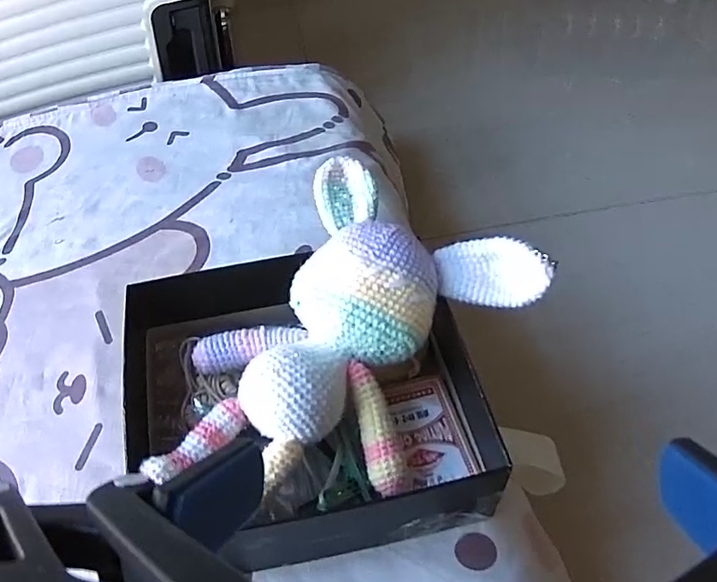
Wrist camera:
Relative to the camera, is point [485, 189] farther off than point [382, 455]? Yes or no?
Yes
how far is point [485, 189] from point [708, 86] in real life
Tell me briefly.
Taking depth into account, point [708, 86] and point [485, 189] are 21.5 inches apart.
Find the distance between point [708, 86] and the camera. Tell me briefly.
In this image, the depth of point [708, 86] is roughly 38.6 inches.
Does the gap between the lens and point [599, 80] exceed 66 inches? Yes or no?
No
